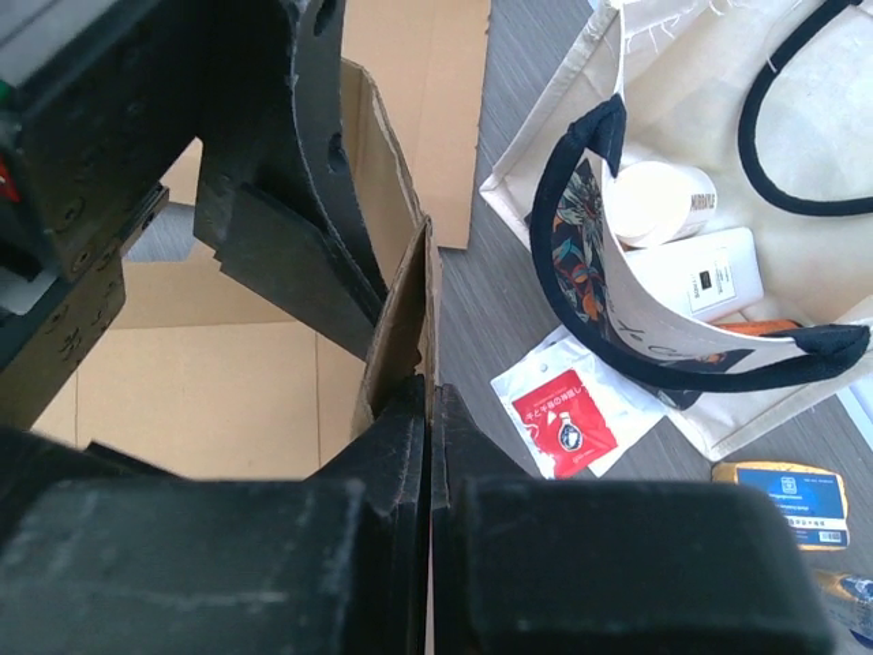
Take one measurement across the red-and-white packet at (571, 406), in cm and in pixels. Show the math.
Physical span ≈ 11.9 cm
Endpoints: (526, 359), (619, 456)
Span in pixels = √((619 - 526)² + (456 - 359)²) = 134 px
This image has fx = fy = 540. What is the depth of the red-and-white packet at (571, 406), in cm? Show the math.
Depth = focal length × physical span / span in pixels = 540 × 11.9 / 134 = 48.0 cm
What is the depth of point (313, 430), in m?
0.39
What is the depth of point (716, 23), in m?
0.37
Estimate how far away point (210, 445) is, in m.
0.38
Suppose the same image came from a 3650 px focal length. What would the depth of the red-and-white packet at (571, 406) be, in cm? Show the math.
Depth = focal length × physical span / span in pixels = 3650 × 11.9 / 134 = 324.1 cm
